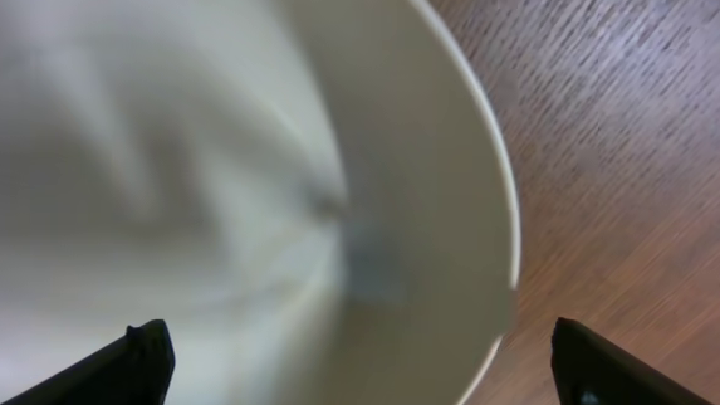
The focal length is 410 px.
- Please tell me whether the large cream bowl near (206, 157) or the point at (295, 288) is farther from the camera.
A: the large cream bowl near (206, 157)
B: the point at (295, 288)
- B
- Please tell me whether the point at (285, 113) or the point at (578, 175) is farther from the camera.
A: the point at (578, 175)
B: the point at (285, 113)
- A
- Please tell me whether the point at (9, 55) or the point at (556, 77) is farther from the camera.
A: the point at (9, 55)
B: the point at (556, 77)
- B
- Please tell me whether the point at (182, 62) or the point at (121, 237) is farther from the camera.
A: the point at (182, 62)
B: the point at (121, 237)
- B
- How far off is the point at (285, 113) from the large cream bowl near (206, 157)?
A: 1 cm
B: 3 cm
- B
